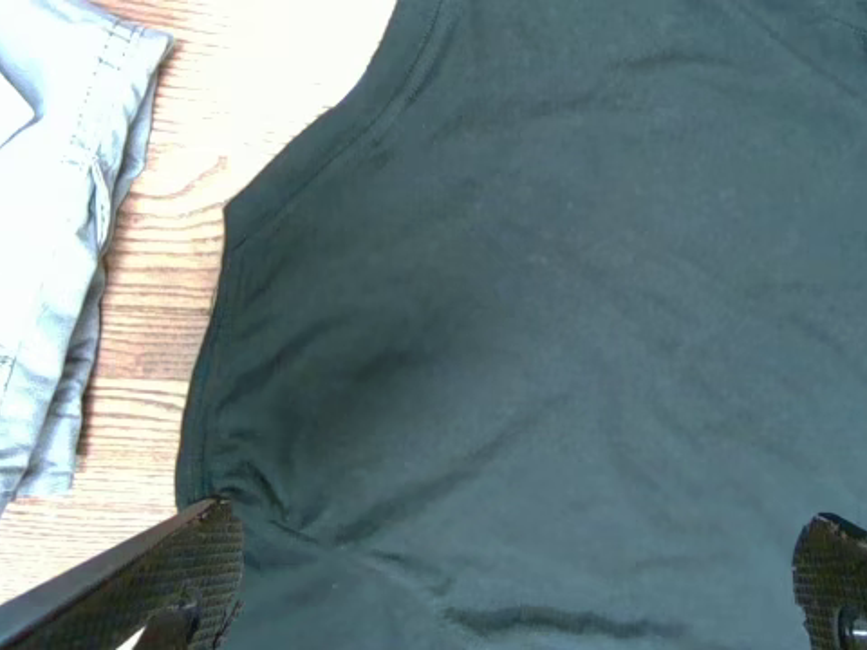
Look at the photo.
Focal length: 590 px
Pushed sideways the short way to the frame's border, which border does the grey garment located at (44, 165) hit, left or right? -> left
Which way should the black fabric located at (658, 295) slide to get closer to the centre of the photo, left or right? -> left
